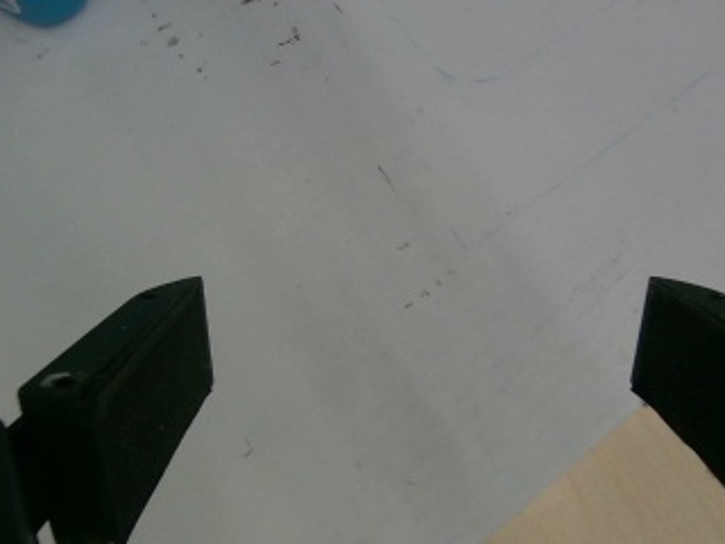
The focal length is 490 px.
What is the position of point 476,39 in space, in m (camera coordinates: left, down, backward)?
(-0.068, -0.138, -0.289)

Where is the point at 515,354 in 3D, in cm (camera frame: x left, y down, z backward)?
(-8.0, 4.3, -25.4)

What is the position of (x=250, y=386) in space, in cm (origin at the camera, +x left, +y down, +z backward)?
(5.4, 5.6, -24.1)

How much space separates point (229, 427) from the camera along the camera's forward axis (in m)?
0.237

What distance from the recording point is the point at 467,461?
0.795ft

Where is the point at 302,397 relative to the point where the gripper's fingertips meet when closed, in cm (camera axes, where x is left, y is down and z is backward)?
(4.1, 5.5, -13.0)

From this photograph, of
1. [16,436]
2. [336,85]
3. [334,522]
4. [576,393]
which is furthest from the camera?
[336,85]

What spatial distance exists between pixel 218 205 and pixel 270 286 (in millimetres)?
51

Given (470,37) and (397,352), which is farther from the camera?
(470,37)

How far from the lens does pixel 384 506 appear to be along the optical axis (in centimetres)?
23.5

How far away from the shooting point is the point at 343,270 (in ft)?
0.839

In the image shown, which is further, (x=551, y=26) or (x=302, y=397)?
(x=551, y=26)

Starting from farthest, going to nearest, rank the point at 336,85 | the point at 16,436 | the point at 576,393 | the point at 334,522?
the point at 336,85 > the point at 576,393 > the point at 334,522 > the point at 16,436

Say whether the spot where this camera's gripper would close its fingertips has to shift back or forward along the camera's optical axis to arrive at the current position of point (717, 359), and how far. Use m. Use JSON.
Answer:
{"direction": "back", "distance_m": 0.040}

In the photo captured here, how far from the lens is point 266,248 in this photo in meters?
0.255

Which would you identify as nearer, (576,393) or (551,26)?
(576,393)

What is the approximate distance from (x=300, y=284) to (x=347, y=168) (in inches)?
2.68

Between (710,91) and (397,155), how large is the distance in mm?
202

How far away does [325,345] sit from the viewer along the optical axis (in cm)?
24.8

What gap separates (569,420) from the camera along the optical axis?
0.250 m

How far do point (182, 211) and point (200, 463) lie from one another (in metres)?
0.124

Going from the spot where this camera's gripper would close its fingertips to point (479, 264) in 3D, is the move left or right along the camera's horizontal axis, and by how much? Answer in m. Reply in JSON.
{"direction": "right", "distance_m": 0.051}

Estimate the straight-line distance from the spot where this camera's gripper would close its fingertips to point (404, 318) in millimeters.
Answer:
143

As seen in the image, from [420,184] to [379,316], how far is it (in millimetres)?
75

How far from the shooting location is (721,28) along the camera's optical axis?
305 millimetres

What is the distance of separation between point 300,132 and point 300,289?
86 millimetres

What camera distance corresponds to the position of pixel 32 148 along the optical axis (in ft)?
0.839
